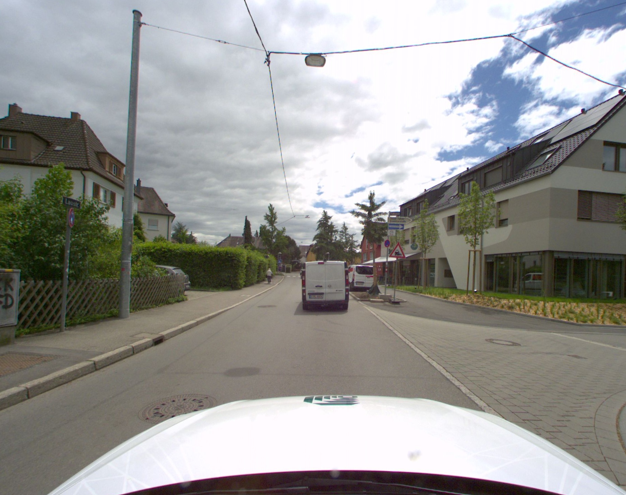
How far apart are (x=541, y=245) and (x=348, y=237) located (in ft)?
185

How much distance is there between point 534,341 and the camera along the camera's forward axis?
8062 millimetres

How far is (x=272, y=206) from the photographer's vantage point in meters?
66.4

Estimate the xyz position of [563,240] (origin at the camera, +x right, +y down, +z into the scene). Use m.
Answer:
(14.00, -0.37, 17.92)

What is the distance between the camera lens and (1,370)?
15.4ft

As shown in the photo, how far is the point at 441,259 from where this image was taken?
97.4 feet

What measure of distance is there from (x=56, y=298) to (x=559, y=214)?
22283mm

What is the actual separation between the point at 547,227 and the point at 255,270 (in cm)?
2086

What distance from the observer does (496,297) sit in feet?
52.0

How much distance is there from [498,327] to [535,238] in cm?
1146

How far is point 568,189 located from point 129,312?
21927mm

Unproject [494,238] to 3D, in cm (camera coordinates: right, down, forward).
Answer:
(1257, -57, 2233)

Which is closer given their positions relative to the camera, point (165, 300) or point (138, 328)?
point (138, 328)

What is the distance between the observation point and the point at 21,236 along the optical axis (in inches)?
269

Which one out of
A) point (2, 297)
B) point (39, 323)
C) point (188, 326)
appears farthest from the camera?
point (188, 326)

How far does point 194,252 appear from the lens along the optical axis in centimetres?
2081

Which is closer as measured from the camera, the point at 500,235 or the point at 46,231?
the point at 46,231

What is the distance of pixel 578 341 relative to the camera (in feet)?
27.8

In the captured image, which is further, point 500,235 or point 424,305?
point 500,235

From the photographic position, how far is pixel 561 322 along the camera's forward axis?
12433 millimetres

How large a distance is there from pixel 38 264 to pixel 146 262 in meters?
5.22

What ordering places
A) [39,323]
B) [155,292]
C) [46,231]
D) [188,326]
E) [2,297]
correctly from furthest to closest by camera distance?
[155,292] → [188,326] → [46,231] → [39,323] → [2,297]

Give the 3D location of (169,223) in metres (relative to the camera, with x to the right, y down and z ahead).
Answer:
(-18.39, -2.95, 43.43)
